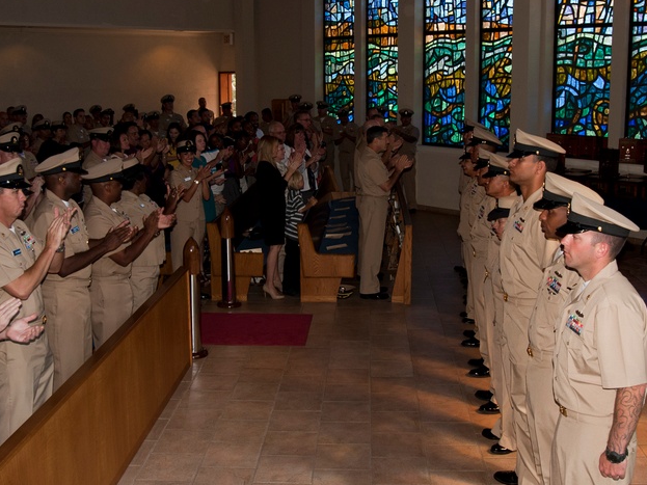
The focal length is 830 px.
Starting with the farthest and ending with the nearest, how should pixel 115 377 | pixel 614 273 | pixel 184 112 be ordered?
pixel 184 112
pixel 115 377
pixel 614 273

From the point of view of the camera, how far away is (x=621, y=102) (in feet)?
36.1

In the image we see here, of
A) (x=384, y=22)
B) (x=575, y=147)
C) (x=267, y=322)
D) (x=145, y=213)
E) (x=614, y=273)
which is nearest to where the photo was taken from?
(x=614, y=273)

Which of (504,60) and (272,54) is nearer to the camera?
(504,60)

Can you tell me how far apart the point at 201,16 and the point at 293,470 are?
510 inches

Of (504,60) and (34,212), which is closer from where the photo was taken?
(34,212)

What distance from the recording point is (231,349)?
23.5 feet

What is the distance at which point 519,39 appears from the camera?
11719 mm

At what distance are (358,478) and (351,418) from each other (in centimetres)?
87

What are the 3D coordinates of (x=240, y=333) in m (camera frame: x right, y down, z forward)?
(-0.75, 0.82, 7.58)

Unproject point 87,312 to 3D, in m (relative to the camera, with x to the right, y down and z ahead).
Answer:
(-1.46, 0.43, 5.19)

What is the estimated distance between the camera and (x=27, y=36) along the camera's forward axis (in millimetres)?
15183

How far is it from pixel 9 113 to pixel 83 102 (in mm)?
3441

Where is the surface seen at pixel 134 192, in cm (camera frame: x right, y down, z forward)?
(-143, -38, 630)

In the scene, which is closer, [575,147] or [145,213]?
[145,213]

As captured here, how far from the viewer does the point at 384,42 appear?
1454cm

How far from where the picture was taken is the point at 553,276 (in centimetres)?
397

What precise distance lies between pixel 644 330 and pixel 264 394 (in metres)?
3.53

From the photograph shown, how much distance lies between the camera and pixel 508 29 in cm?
1243

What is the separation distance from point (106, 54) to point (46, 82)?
140cm

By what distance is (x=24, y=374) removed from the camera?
434cm

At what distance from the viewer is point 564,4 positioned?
1166 centimetres

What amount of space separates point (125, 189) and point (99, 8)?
9.69 m
